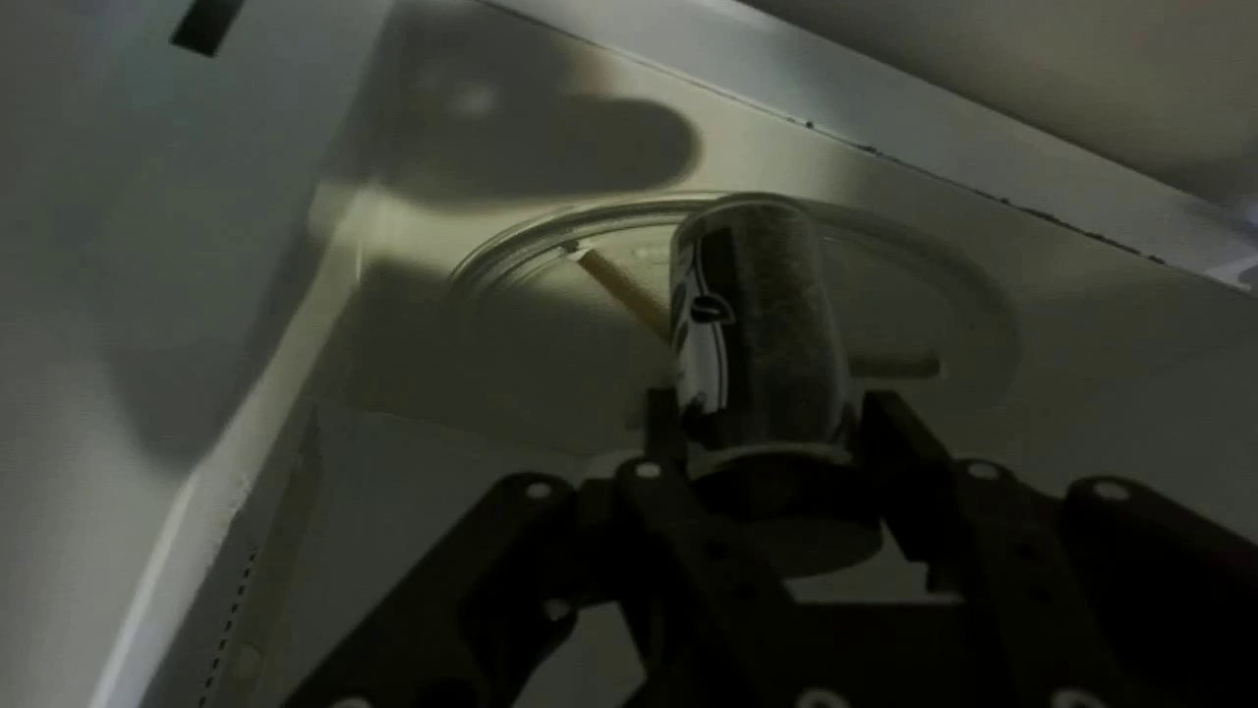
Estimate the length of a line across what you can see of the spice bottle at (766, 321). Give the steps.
True size ≈ 4.0 cm
Opposite edges: (671, 329), (833, 316)
Size in the image = √((833 − 671)² + (329 − 316)²) = 163 px
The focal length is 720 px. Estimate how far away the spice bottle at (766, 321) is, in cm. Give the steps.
Distance = focal length × true size / size in the image = 720 × 4.0 / 163 = 17.7 cm
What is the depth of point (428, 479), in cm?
51.6
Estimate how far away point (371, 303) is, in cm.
35.7
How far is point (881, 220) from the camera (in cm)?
26.4
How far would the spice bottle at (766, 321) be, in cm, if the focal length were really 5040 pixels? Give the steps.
Distance = focal length × true size / size in the image = 5040 × 4.0 / 163 = 123.7 cm
